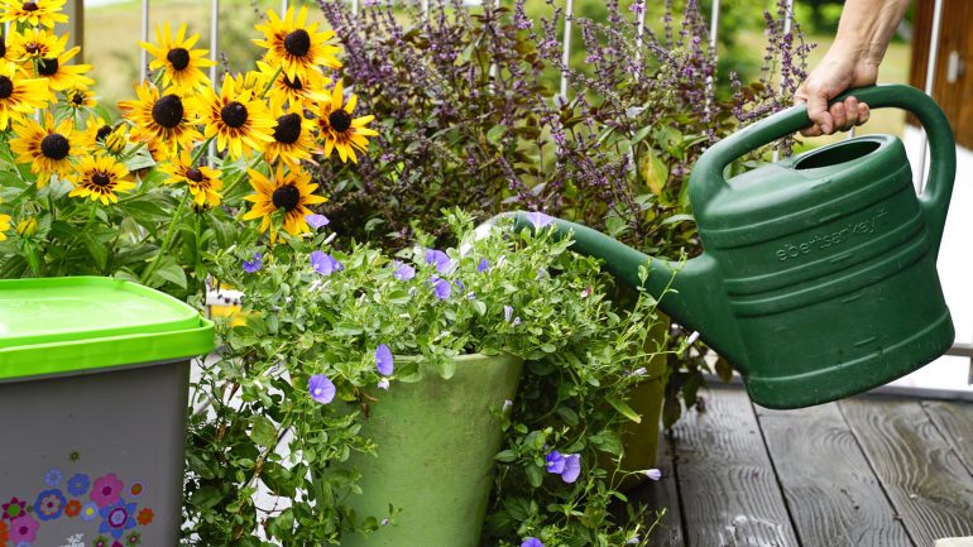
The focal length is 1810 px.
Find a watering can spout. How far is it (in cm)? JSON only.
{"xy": [661, 281], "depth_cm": 240.7}
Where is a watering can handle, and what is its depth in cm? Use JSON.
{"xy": [799, 120], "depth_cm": 236.7}
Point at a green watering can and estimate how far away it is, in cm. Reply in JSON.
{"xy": [811, 259], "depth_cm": 231.6}
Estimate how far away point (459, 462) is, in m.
2.24
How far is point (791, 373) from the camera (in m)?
2.36
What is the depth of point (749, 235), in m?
2.31
